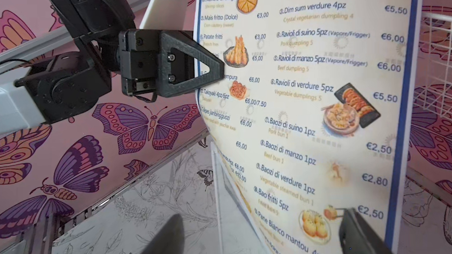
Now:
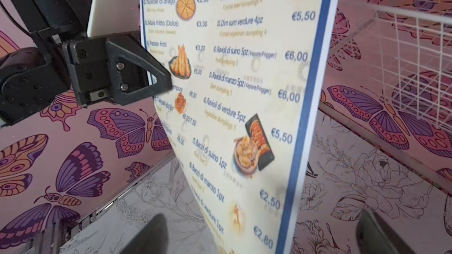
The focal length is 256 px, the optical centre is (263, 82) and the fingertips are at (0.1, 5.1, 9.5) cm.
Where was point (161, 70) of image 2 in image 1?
[215, 60]
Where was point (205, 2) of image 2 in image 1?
out of view
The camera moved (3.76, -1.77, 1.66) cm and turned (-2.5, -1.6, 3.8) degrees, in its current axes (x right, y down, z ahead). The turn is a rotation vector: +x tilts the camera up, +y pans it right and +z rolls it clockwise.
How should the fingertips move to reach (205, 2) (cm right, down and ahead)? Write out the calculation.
In image 1: out of view, so can't triangulate
Estimated depth: about 17.9 cm
Right of the camera: about -4.1 cm
Down from the camera: about -5.2 cm
Offset = (right, down, depth) - fingertips = (-4.1, -5.2, 17.9) - (0.1, 5.1, 9.5) = (-4.2, -10.3, 8.4) cm
Between the fingers? no
